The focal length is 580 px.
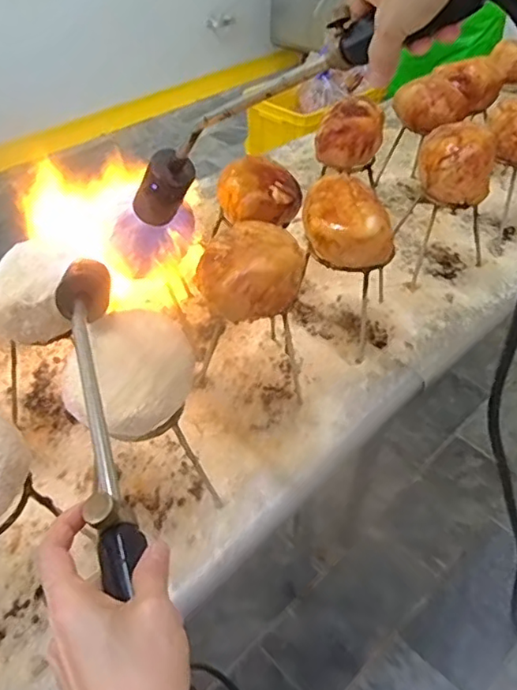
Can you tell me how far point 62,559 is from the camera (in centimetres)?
30.6

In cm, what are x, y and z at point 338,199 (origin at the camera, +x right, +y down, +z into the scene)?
(10.9, -20.0, 79.0)

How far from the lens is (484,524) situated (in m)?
1.53

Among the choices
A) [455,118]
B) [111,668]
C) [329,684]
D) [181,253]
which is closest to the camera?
[111,668]

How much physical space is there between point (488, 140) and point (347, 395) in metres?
0.44

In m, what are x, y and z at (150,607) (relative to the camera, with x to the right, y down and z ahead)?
(-0.053, 0.128, 0.284)

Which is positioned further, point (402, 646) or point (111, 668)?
point (402, 646)

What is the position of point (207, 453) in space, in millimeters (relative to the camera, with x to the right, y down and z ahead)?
(-66, 140, 748)

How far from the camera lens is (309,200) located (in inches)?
31.60

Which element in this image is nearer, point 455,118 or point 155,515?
point 155,515

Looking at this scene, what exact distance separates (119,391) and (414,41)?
0.38m

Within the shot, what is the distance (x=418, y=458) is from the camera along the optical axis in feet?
5.40

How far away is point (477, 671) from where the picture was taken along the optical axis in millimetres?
1281

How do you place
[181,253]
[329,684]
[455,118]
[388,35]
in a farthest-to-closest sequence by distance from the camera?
[329,684] > [455,118] > [181,253] > [388,35]

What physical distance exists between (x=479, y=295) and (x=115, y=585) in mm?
849

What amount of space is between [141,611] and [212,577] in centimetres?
39.9

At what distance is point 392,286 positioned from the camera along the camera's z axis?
0.99m

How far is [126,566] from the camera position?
12.91 inches

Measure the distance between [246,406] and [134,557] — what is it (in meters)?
0.47

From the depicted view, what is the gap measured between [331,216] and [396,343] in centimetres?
23.5

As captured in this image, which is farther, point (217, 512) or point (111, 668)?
point (217, 512)

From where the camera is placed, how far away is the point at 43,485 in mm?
724

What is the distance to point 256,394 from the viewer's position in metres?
0.82
